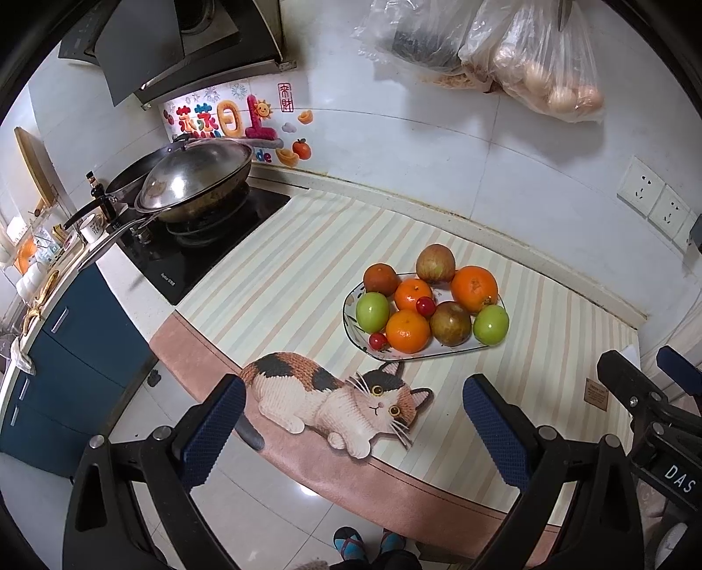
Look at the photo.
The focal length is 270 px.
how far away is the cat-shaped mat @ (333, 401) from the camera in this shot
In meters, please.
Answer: 0.365 m
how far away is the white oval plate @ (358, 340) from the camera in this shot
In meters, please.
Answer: 0.399 m
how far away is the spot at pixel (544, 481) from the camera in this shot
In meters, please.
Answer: 0.046 m
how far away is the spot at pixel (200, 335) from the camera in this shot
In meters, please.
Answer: 0.433 m
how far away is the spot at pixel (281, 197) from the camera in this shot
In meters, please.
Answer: 0.670 m
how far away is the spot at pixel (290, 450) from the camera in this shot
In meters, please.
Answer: 0.322 m
